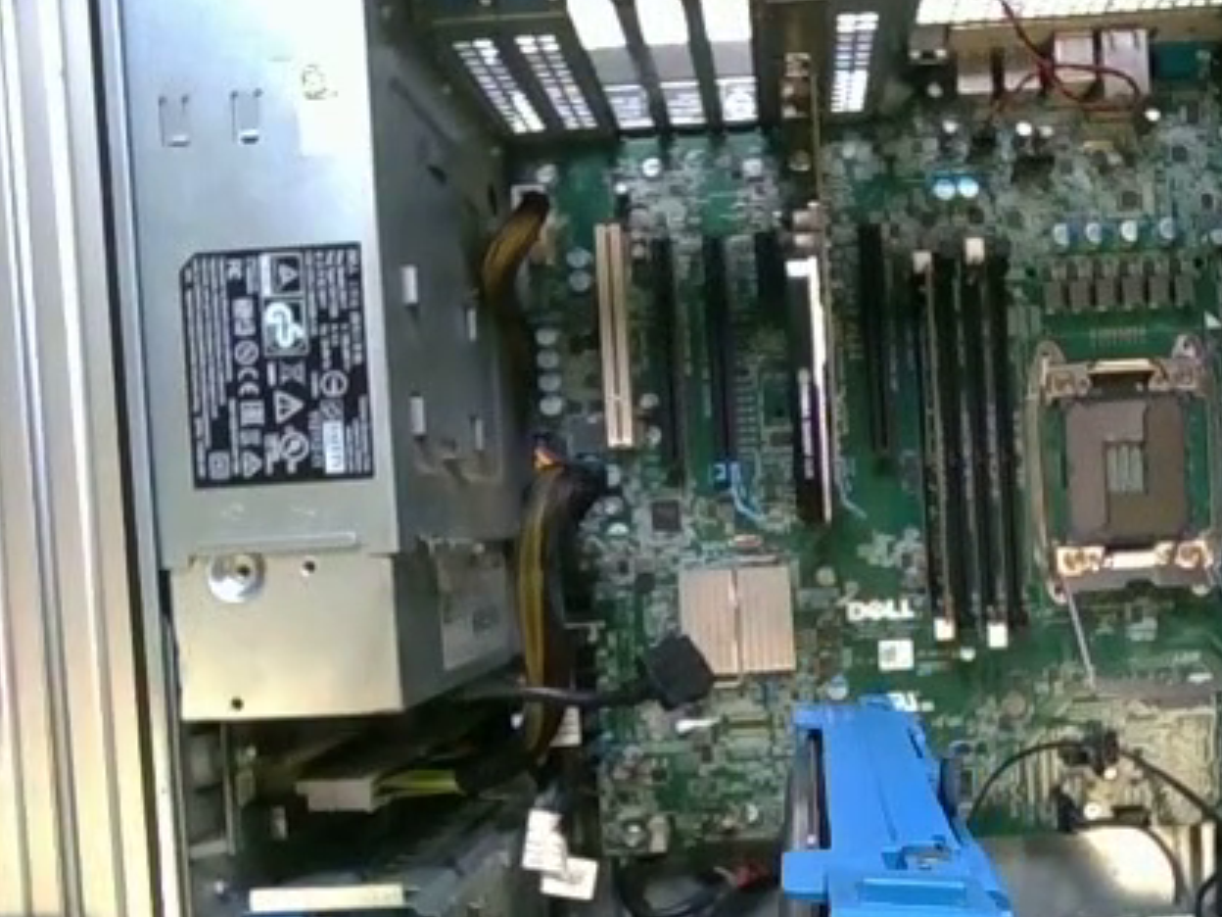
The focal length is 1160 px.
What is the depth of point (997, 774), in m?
0.45
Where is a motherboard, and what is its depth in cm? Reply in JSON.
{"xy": [970, 442], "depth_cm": 45.6}
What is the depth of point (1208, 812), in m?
0.46
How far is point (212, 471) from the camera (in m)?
0.32
